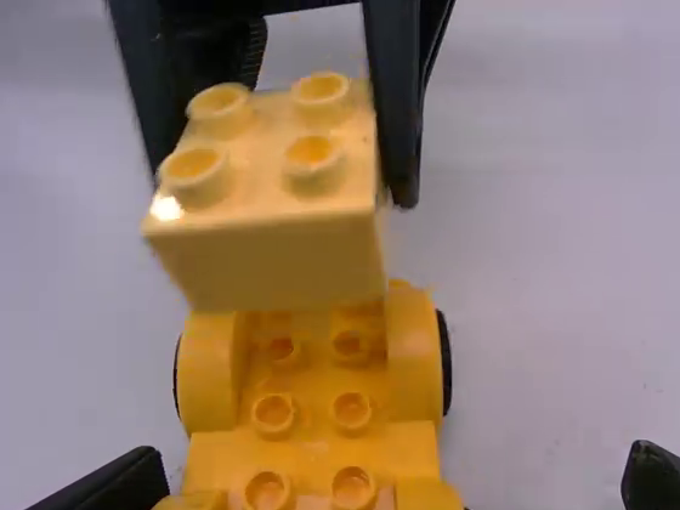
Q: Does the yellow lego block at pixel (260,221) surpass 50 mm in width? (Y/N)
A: N
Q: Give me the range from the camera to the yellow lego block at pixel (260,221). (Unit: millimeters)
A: around 62 mm
